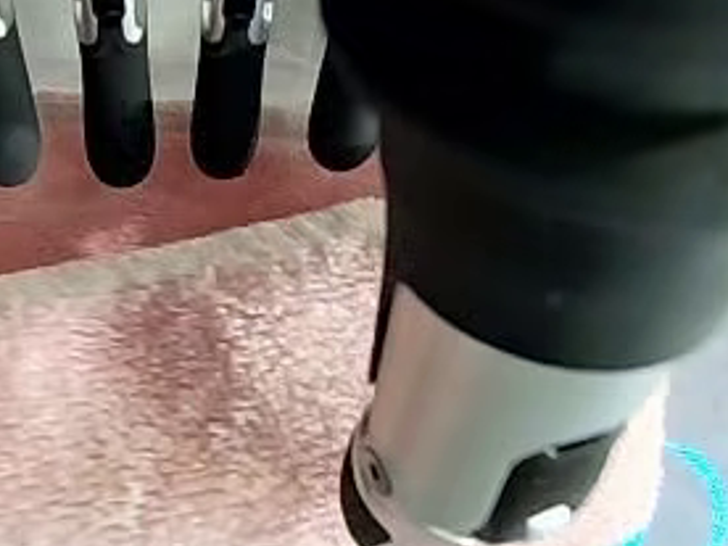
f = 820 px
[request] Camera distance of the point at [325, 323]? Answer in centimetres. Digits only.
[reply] 14.7
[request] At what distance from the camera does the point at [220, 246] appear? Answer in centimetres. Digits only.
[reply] 14.7
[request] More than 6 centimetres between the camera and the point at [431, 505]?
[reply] Yes
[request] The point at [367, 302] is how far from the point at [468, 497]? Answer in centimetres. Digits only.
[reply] 5.1
